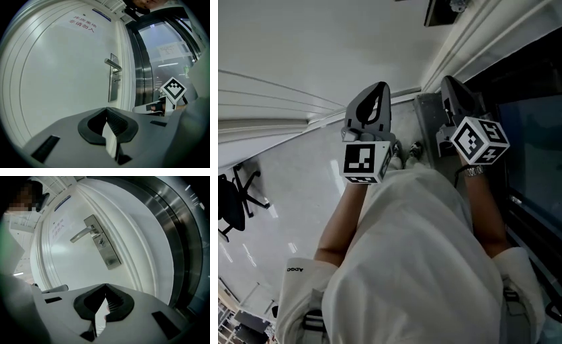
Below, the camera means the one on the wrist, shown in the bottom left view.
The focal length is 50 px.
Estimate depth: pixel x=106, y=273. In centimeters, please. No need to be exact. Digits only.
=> 25
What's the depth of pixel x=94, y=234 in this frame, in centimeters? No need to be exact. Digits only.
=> 23
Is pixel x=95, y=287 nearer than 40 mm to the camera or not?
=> No.
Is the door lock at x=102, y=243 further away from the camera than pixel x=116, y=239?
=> Yes.
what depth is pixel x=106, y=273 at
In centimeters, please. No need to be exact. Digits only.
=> 25
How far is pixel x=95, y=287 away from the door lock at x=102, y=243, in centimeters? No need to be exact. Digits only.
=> 19
